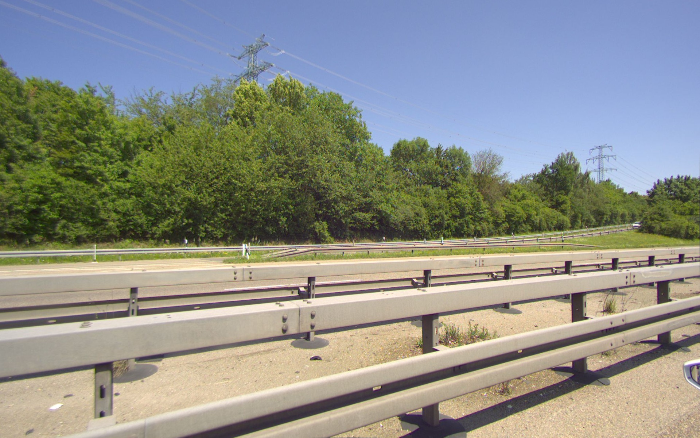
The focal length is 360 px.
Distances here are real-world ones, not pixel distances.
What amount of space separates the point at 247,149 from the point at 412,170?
28.8 m

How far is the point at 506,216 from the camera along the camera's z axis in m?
63.9

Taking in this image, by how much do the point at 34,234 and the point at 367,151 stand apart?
33755 millimetres

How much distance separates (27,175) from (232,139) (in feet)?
47.0

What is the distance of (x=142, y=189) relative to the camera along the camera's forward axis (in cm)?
2863

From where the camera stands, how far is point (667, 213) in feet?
224

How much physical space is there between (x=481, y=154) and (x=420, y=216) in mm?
20123

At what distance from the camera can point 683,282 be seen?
32.9ft

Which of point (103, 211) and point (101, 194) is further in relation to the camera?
point (101, 194)

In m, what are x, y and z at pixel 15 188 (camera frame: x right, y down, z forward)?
(-22.15, -2.07, 23.59)

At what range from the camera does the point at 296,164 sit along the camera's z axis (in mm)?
39472

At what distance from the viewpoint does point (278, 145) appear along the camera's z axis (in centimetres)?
3449

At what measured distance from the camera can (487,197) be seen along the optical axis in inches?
2392

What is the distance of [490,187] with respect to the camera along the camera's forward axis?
58.2 meters

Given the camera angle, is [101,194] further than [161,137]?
Yes

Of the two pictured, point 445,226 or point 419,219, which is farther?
point 445,226

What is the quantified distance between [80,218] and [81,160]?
416 centimetres

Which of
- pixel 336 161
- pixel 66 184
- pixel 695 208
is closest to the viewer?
pixel 66 184

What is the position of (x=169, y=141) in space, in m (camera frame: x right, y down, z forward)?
(-16.88, -7.08, 33.12)

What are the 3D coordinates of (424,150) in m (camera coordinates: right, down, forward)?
(11.09, -10.55, 55.69)

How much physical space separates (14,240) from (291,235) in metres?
20.9

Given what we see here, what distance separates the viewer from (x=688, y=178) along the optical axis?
76.4 meters

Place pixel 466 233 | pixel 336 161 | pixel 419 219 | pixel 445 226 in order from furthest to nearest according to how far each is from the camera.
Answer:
pixel 466 233
pixel 445 226
pixel 419 219
pixel 336 161
